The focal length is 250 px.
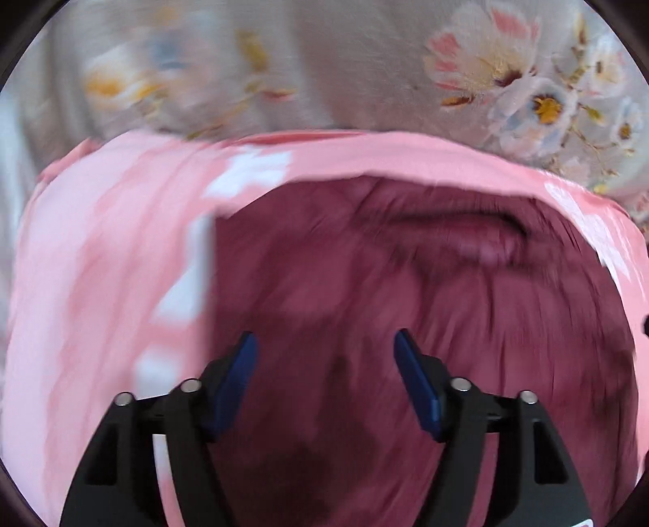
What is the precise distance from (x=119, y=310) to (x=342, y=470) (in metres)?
0.231

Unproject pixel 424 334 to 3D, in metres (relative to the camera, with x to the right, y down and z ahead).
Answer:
(0.071, 0.045, 0.168)

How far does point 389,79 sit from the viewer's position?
25.1 centimetres

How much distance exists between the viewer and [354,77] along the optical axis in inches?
10.03

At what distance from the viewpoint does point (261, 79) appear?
0.259 metres

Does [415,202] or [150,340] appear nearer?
[150,340]

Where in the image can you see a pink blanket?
(102, 263)

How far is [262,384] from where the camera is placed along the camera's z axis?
0.477ft

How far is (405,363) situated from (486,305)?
0.136 metres

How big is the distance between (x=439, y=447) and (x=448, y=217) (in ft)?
0.704

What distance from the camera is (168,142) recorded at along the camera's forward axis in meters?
0.307

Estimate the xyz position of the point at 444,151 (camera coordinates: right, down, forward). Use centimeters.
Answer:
(18.1, -18.4, 32.0)

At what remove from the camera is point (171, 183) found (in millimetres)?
249

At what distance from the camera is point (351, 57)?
0.743ft

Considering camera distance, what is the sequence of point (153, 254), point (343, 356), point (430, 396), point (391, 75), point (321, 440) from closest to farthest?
point (430, 396) → point (321, 440) → point (343, 356) → point (153, 254) → point (391, 75)

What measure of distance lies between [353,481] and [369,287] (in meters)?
0.139

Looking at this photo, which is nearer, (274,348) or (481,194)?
(274,348)

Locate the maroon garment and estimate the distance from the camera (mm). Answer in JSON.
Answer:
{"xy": [405, 304], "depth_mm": 182}

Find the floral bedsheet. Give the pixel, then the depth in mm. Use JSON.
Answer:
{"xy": [344, 73], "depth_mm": 250}

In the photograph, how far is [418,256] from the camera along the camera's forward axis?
0.669 ft
